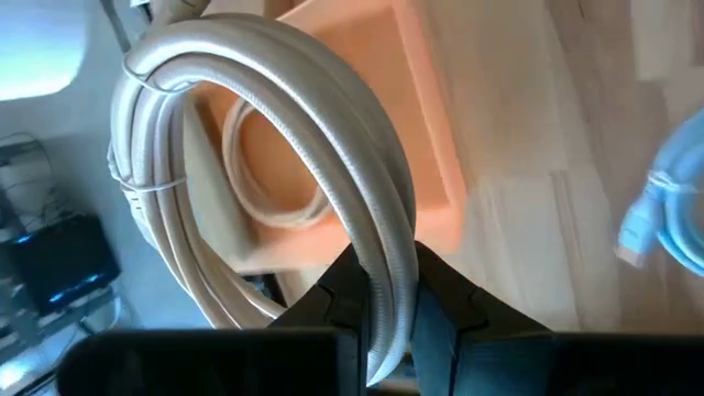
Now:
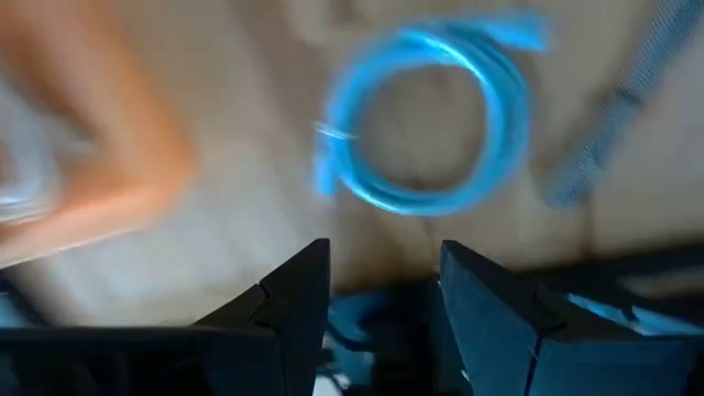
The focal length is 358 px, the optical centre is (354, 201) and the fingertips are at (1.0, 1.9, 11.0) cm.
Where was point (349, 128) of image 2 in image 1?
[694, 179]
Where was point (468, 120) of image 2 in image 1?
out of view
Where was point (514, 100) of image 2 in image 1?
out of view
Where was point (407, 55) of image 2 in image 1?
out of view
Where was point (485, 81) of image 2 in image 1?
out of view
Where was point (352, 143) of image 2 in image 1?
[689, 197]
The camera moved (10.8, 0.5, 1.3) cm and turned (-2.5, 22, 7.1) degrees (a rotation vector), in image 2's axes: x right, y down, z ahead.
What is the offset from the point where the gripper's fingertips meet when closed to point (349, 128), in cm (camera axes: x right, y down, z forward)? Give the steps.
Same point in image 1: (694, 179)
Lens distortion: small
Without the rotation = (694, 179) rotated by (2.5, -22, -7.1) degrees = (492, 144)
Disparity in x = 492 − 349 = 143 px
Pixels from centre = 492 − 354 = 138 px
Depth = (focal length × move right − pixels from centre × move ahead) ÷ disparity = (358 × 10.8 − 138 × 1.3) ÷ 143 = (3866.4 − 179.4) ÷ 143 = 3687 ÷ 143 = 25.8 cm
Right of the camera = (x − centre x) × depth ÷ focal length = (349 − 354) × 25.8 ÷ 358 = -0.4 cm
Down from the camera = (y − centre y) × depth ÷ focal length = (128 − 201) × 25.8 ÷ 358 = -5.3 cm
Offset = (right, down, depth) − fingertips = (-0.4, -5.3, 25.8) − (1.0, 1.9, 11.0) = (-1.4, -7.2, 14.8) cm
Between the fingers? no
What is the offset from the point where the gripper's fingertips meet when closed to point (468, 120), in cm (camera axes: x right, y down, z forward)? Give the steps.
Same point in image 1: out of view, so can't triangulate
Estimated depth ≈ 25.7 cm
Right of the camera = (x − centre x) × depth ÷ focal length = (468 − 354) × 25.7 ÷ 358 = 8.2 cm
Down from the camera = (y − centre y) × depth ÷ focal length = (120 − 201) × 25.7 ÷ 358 = -5.8 cm
Offset = (right, down, depth) − fingertips = (8.2, -5.8, 25.7) − (1.0, 1.9, 11.0) = (7.2, -7.7, 14.7) cm
Between the fingers? no
